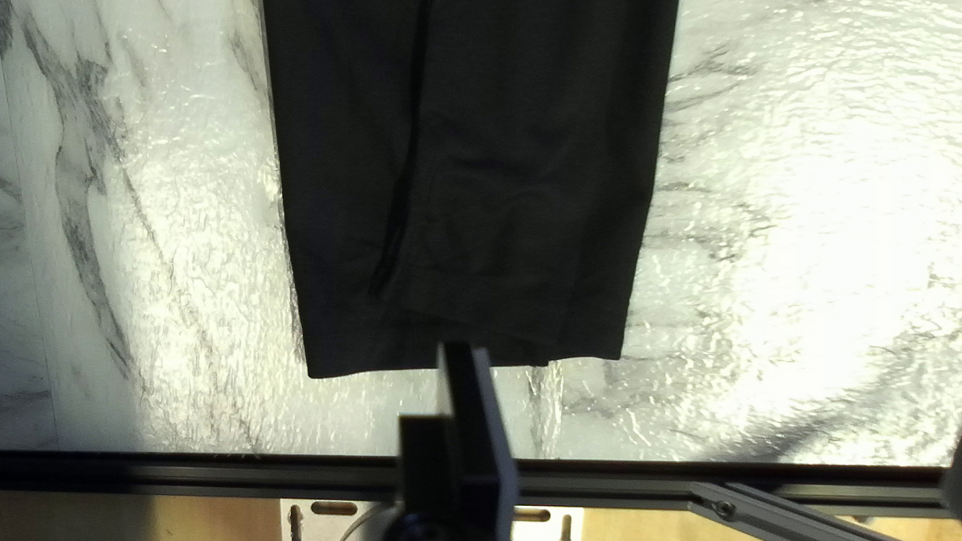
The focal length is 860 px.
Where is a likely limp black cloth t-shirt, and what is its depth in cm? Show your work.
Location: (470, 53)
Edge pixels: (279, 158), (655, 158)
Span in the image = 655 − 279 = 376 px
Real span ≈ 19.6 cm
Distance from the camera = focal length × real span / span in the image = 860 × 19.6 / 376 = 44.8 cm
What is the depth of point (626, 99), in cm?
43.6
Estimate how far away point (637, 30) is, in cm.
42.5
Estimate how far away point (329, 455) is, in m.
0.523
